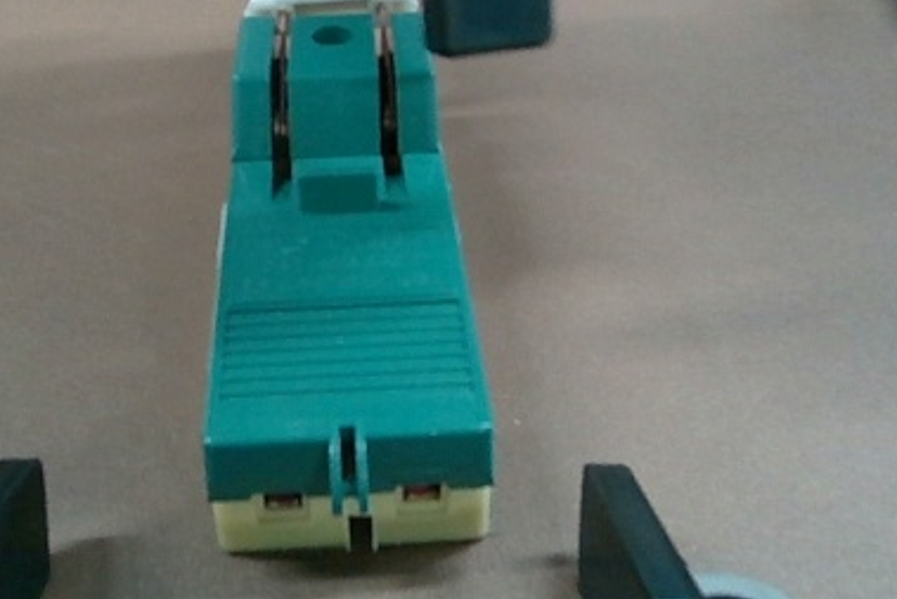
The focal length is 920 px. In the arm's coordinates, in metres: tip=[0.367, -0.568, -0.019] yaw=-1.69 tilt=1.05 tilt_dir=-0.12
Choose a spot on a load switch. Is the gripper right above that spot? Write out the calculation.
Load switch: pixel (344, 282)
Where the gripper would land: (311, 520)
Offset right in the picture ~ 0.008 m
Offset up in the picture ~ 0.020 m
Picture right, in the arm's axes = (cos(yaw), sin(yaw)) = (cos(-1.69), sin(-1.69)) = (-0.119, -0.993)
Picture up, in the arm's axes = (-sin(yaw), cos(yaw)) = (0.993, -0.119)
Move = offset right * picture right + offset up * picture up = 0.008 * (-0.119, -0.993) + 0.020 * (0.993, -0.119) = (0.019, -0.010) m
New position = tip + move = (0.367, -0.568) + (0.019, -0.010) = (0.386, -0.578) m
Distance to move = sqrt(0.019**2 + (-0.010)**2) = 0.021 m
Lined up (within 0.02 m)? 0.021 >= 0.02, so no
